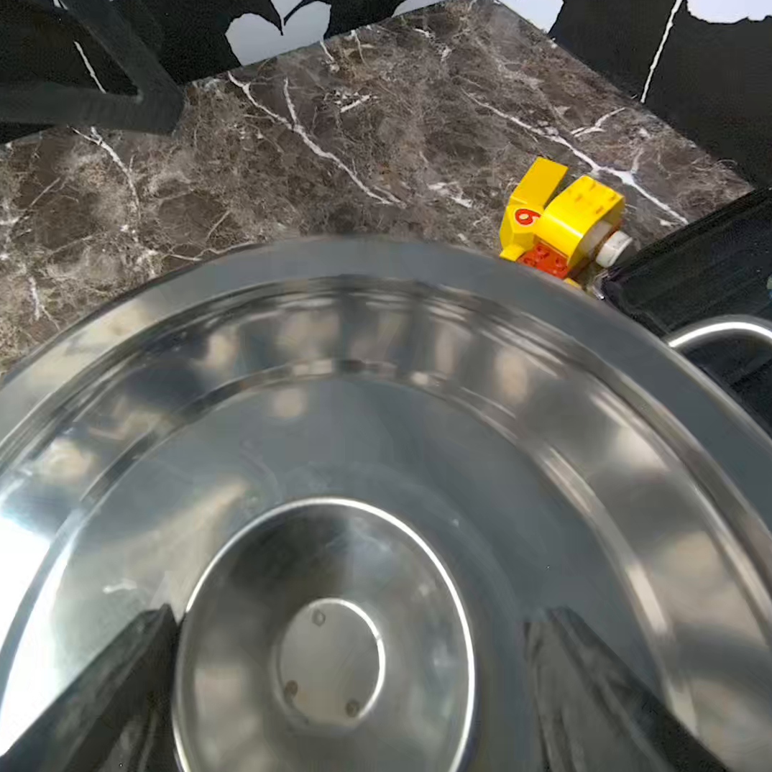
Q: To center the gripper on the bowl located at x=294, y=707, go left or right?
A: Left
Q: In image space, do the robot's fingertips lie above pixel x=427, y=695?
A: Yes
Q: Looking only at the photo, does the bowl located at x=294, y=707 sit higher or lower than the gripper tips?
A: Lower
